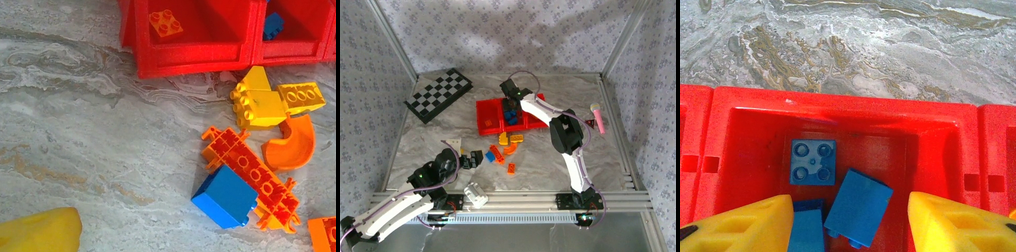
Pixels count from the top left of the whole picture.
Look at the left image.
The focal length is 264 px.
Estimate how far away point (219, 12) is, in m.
0.289
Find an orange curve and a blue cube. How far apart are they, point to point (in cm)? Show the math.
Orange curve: at (292, 145), depth ≈ 28.1 cm
Blue cube: at (223, 196), depth ≈ 20.4 cm
Gap in the image plane ≈ 8.5 cm
Depth gap = 28.1 - 20.4 = 7.7 cm
Straight-line distance = √(gap in the image plane² + depth gap²) = √(8.5² + 7.7²) = 11.5 cm
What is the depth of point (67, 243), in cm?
8.7
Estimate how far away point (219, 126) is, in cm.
27.0
